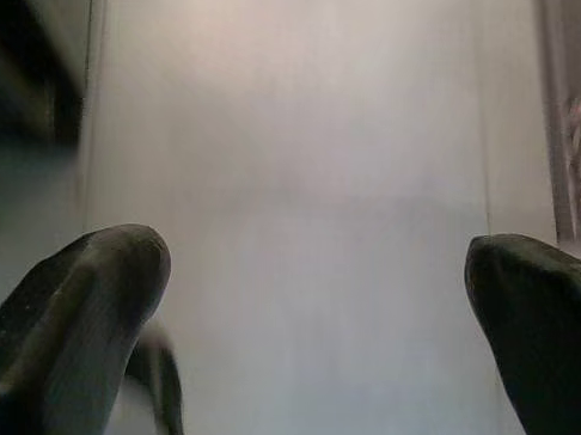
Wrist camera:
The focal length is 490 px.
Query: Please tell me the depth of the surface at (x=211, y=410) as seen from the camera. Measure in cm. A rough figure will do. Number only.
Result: 62
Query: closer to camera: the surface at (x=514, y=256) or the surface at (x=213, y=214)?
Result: surface at (x=514, y=256)
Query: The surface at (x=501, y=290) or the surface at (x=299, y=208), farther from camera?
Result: surface at (x=299, y=208)
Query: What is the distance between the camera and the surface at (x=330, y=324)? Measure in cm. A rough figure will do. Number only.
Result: 66
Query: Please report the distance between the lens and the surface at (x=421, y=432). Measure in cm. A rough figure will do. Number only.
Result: 65
